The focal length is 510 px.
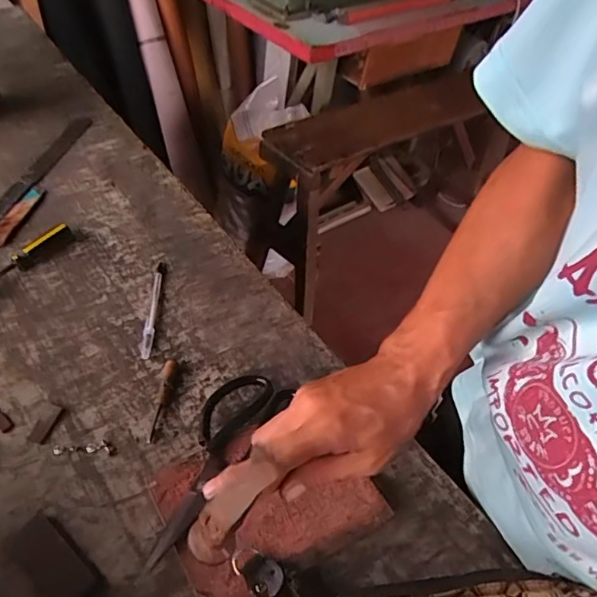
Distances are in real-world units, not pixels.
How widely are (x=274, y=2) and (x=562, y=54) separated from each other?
1.326 metres

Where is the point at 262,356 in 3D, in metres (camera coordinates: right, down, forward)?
(-0.042, 0.068, 0.579)

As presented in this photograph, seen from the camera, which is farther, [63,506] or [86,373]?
[86,373]

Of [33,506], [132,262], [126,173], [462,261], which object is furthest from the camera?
[126,173]

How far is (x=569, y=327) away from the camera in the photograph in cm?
32.3

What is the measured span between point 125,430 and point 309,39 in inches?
49.84

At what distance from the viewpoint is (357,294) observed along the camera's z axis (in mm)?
2072

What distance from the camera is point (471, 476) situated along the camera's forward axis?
0.508m

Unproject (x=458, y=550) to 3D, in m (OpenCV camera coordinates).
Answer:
(0.144, 0.228, 0.449)

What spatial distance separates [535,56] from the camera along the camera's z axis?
33.8 cm

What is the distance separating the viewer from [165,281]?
64.5cm

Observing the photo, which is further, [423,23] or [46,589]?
[423,23]

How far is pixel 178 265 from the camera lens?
2.184 feet

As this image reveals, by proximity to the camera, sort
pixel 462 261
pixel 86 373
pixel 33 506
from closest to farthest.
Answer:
pixel 462 261, pixel 33 506, pixel 86 373

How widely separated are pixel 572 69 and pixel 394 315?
1794mm

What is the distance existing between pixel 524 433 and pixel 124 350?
16.54 inches

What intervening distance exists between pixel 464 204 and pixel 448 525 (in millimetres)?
2150

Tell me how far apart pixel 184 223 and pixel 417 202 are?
1818mm

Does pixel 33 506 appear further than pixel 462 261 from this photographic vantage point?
Yes

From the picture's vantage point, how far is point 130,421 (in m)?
0.503

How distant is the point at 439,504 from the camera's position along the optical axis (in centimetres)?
47.8

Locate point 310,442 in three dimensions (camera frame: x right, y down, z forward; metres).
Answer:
(0.007, 0.091, 0.310)

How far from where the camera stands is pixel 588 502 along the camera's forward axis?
27.3 cm
